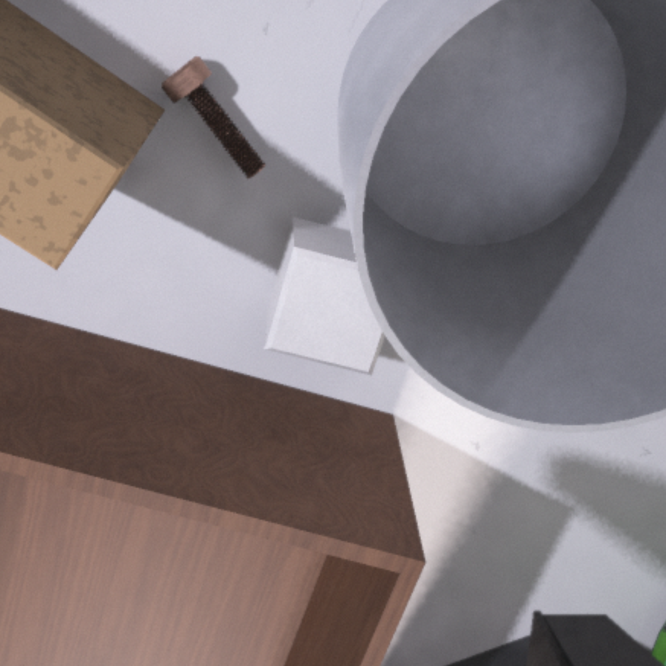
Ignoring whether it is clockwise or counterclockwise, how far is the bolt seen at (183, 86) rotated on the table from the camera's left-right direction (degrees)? 55
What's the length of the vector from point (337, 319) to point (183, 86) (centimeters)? 6.4
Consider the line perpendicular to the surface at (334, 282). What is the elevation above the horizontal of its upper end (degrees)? 90
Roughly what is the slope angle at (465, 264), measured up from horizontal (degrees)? 88
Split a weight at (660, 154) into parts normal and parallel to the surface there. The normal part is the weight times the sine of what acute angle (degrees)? 2
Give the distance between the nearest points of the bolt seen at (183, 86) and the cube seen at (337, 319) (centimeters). 1.5
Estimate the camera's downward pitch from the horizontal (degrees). 66
